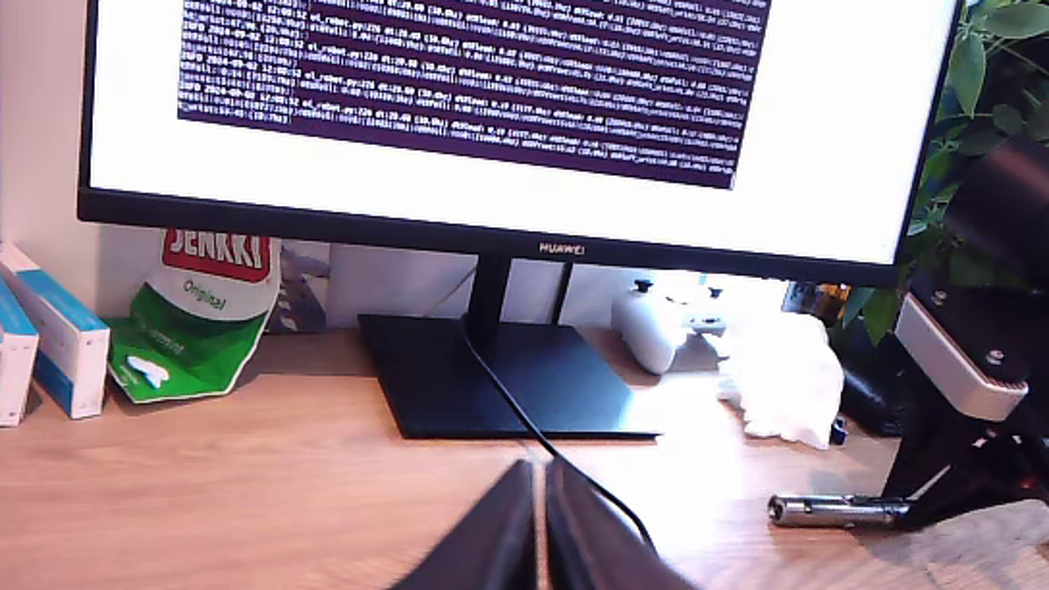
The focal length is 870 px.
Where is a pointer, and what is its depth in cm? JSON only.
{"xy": [837, 508], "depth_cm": 52.2}
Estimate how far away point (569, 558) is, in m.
0.100
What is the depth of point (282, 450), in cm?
49.4
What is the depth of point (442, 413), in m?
0.557
